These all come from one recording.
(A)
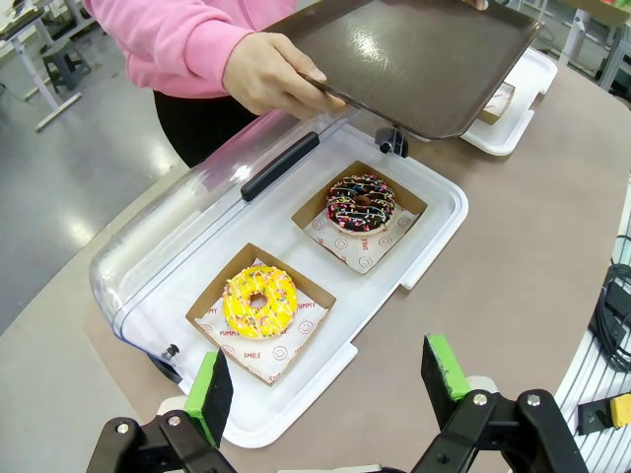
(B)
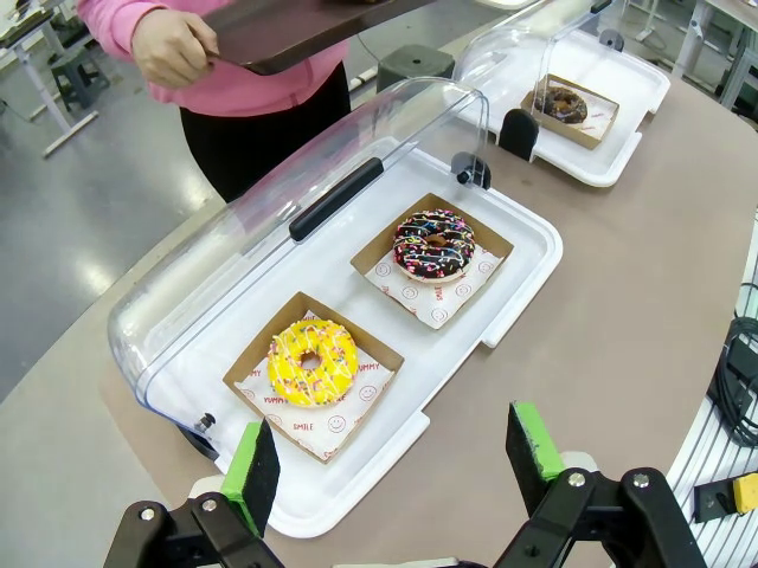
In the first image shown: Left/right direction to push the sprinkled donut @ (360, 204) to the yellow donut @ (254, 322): left.
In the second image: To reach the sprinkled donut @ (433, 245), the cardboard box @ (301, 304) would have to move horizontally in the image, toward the right.
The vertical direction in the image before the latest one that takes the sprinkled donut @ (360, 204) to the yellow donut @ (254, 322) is down.
